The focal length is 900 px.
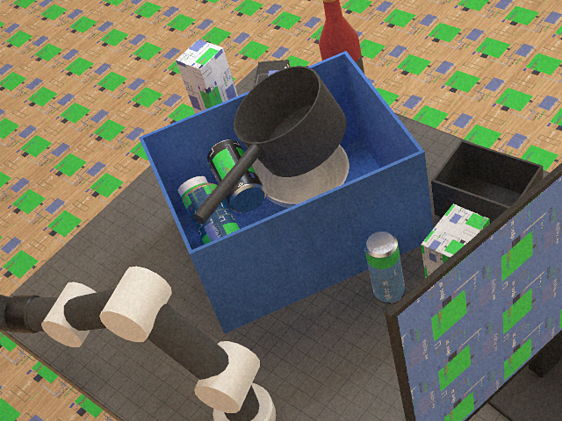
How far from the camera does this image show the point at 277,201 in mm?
1533

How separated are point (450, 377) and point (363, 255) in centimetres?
44.8

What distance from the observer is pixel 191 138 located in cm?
161.1

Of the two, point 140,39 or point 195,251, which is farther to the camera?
point 140,39

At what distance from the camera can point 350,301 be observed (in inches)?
60.10

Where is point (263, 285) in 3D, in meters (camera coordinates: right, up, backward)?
(-0.028, -0.124, -1.487)

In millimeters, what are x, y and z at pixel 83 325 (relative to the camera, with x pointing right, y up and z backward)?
(-299, -175, -1369)

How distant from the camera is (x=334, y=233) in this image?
146.6 centimetres

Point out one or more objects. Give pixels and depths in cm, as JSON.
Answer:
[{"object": "bin", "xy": [482, 181], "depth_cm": 164.0}, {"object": "can", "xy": [246, 186], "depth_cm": 148.8}]

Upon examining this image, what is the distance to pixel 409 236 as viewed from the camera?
1.545 metres

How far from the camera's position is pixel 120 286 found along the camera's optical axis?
123.9 cm

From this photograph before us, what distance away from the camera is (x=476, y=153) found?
5.232 feet

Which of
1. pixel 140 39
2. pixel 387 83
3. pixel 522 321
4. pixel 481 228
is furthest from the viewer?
pixel 140 39

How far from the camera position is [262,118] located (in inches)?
63.15

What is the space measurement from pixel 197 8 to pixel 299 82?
2.165 meters

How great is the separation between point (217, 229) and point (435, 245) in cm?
35.9

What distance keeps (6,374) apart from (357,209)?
1549mm

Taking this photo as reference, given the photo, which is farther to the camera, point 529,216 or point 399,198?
point 399,198
